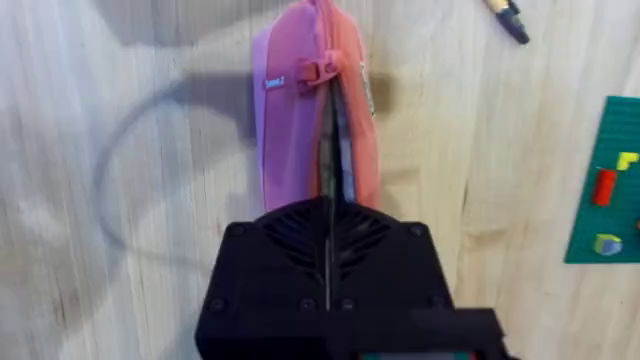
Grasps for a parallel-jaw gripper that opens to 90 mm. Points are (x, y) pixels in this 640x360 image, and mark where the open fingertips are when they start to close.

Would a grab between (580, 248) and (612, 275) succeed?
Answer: No

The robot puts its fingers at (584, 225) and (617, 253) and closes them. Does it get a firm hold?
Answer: Yes

